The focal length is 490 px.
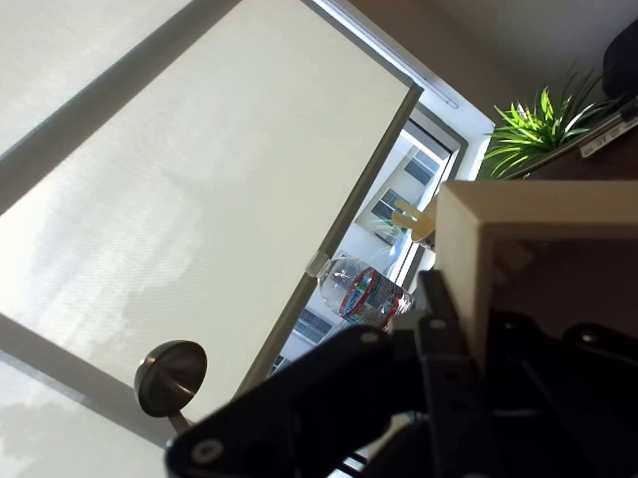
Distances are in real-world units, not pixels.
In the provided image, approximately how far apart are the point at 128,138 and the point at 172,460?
1241mm

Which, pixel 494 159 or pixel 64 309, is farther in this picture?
pixel 494 159

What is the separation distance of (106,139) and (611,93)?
151.6 centimetres

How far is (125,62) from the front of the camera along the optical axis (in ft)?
4.139

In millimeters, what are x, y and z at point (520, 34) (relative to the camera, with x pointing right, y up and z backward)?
(810, 827, -1911)

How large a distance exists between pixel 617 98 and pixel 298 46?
996 millimetres

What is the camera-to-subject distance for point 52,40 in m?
1.207

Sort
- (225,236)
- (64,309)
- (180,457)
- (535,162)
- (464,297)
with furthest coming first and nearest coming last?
(225,236) → (64,309) → (535,162) → (464,297) → (180,457)

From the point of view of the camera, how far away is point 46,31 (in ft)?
3.960

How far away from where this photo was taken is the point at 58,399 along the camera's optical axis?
1015mm

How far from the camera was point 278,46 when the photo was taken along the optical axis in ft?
4.976

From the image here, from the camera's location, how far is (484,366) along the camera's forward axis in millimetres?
121

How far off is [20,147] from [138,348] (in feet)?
1.639

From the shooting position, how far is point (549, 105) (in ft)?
4.901

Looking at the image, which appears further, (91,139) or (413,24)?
(413,24)

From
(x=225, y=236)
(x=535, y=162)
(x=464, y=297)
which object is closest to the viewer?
(x=464, y=297)

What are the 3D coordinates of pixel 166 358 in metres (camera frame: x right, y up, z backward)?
(-0.124, -0.098, -0.412)

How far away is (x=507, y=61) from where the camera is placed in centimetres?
200.4

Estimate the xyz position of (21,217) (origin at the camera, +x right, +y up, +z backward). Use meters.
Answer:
(-0.612, 0.044, -1.068)

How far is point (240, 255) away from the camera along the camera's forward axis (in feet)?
4.092

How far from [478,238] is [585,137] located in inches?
22.36

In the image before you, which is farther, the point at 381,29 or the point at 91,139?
the point at 381,29

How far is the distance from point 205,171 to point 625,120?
0.977 m
